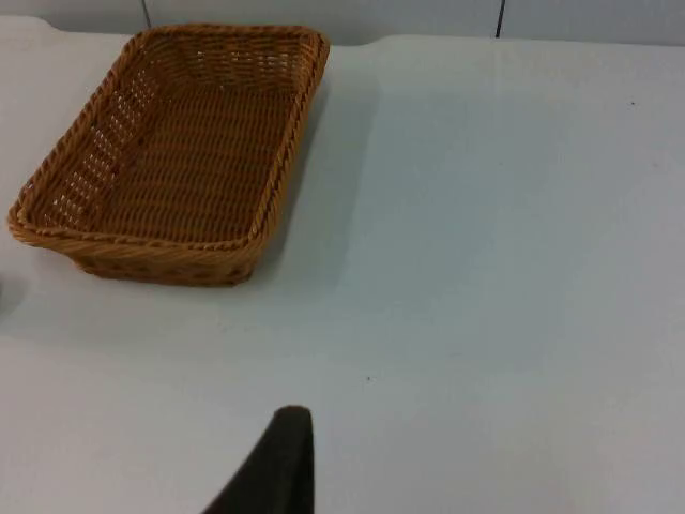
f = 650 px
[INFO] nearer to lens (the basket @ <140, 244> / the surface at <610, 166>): the basket @ <140, 244>
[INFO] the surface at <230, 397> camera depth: 441 millimetres
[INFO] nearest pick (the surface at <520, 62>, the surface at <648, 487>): the surface at <648, 487>
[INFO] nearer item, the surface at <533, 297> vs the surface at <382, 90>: the surface at <533, 297>
